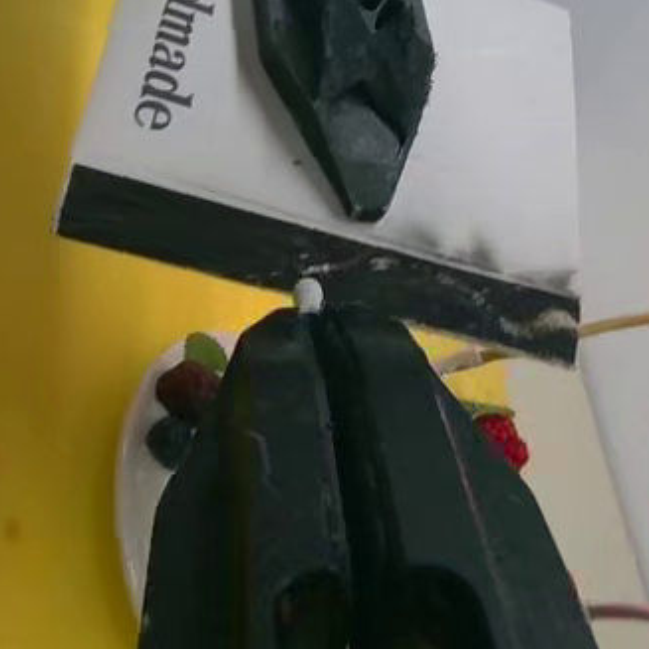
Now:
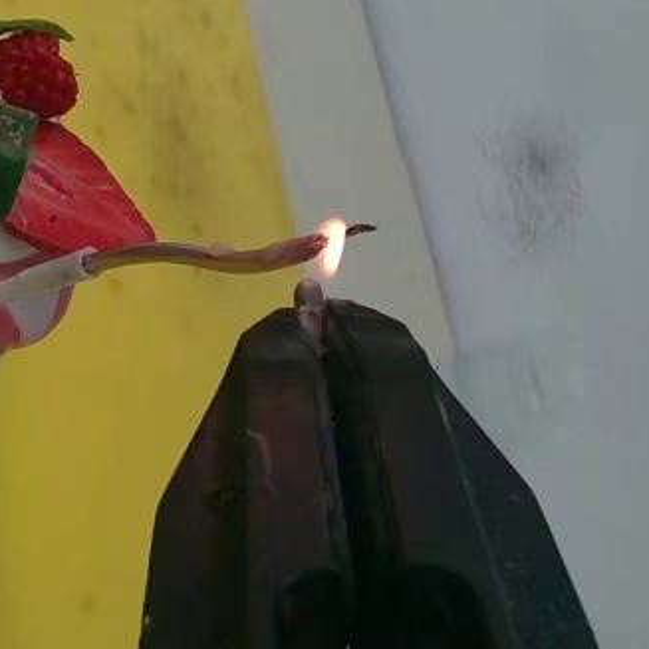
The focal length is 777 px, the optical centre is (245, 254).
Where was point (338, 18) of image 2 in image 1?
hidden
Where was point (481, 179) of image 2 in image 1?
out of view
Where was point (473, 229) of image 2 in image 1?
out of view
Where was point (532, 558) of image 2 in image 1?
on the gripper
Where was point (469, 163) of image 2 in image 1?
out of view
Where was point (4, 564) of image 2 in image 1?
out of view
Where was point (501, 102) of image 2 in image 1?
out of view
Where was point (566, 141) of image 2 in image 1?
out of view
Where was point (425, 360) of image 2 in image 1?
on the gripper
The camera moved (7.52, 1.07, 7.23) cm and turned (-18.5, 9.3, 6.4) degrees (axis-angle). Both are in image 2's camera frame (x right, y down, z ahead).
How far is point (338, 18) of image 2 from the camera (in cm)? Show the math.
In image 1: hidden, so can't triangulate
Depth ≈ 61.3 cm
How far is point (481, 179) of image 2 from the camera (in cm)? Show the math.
In image 1: out of view, so can't triangulate
Depth ≈ 61.6 cm
